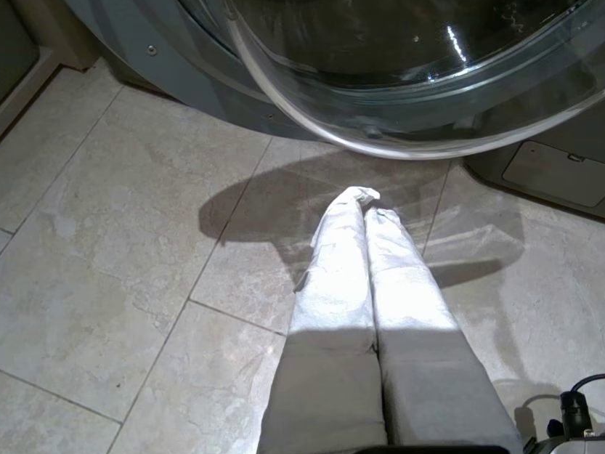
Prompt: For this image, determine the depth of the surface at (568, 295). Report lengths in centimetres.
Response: Maybe 77.5 centimetres.

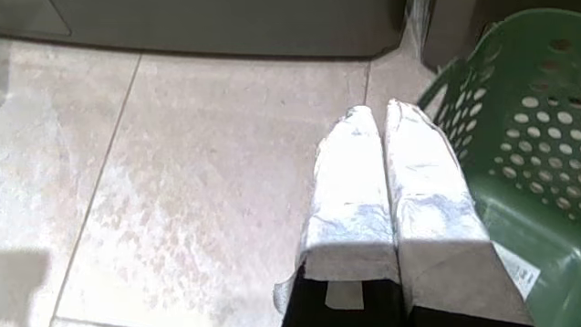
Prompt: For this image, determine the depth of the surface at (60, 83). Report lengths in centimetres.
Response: Maybe 87.9 centimetres.

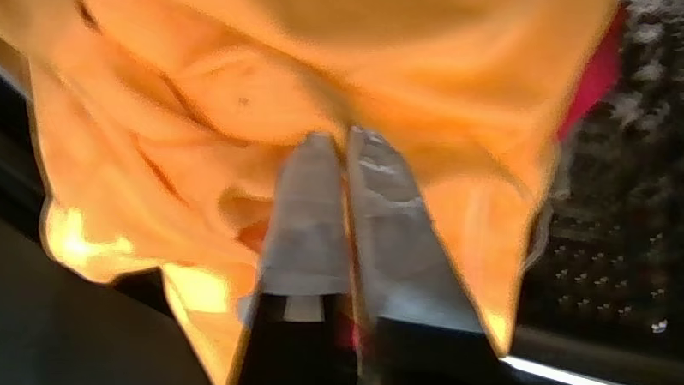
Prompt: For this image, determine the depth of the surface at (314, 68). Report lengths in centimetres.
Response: Maybe 13.8 centimetres.

